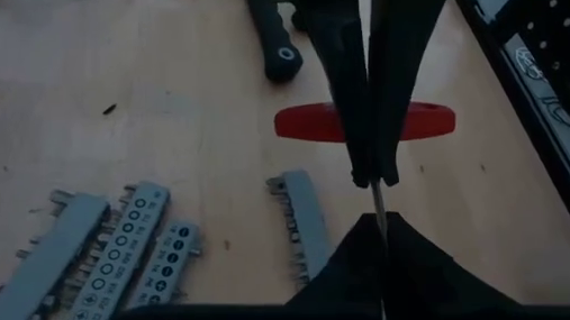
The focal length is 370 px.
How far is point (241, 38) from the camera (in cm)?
32.0
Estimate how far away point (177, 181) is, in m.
0.230
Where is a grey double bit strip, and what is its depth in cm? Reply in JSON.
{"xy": [102, 291], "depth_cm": 17.6}
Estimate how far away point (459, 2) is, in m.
0.511
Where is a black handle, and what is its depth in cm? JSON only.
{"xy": [282, 56], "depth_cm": 29.5}
